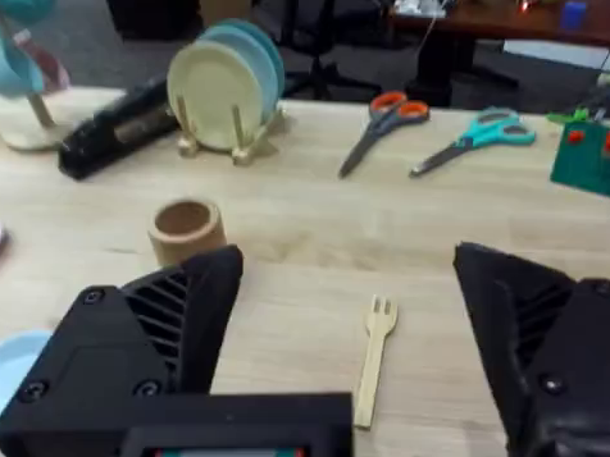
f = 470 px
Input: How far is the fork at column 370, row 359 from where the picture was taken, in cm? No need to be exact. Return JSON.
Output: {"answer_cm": 34}
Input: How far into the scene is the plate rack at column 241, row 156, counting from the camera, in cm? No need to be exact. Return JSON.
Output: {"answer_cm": 53}
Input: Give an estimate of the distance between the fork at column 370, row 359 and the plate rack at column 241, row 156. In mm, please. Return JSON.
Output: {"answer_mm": 286}
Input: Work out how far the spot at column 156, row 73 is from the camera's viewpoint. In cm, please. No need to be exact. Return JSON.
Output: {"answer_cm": 277}
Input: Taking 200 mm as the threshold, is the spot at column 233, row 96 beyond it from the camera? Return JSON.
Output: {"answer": true}
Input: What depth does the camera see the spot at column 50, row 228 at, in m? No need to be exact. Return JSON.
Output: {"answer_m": 0.48}
